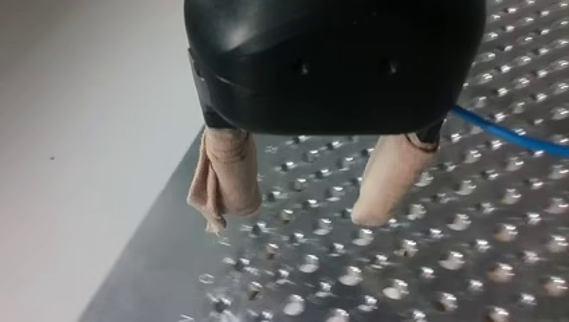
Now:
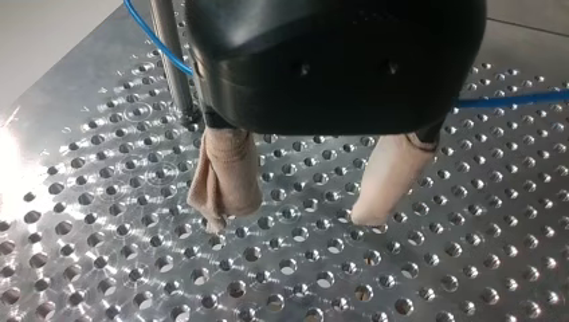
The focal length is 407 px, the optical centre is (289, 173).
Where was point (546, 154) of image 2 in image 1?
out of view
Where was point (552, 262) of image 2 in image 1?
out of view
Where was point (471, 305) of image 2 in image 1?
out of view
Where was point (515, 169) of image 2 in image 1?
out of view
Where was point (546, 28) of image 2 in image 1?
out of view
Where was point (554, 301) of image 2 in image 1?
out of view
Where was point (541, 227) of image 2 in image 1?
out of view
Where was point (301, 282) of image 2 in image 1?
out of view
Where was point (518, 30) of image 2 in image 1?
out of view
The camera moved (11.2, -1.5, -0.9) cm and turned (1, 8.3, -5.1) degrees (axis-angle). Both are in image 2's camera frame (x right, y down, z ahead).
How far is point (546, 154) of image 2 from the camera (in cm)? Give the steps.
Match in image 1: out of view, so can't triangulate
Depth ≈ 26.6 cm
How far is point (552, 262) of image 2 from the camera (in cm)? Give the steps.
Match in image 1: out of view, so can't triangulate
Depth ≈ 21.7 cm
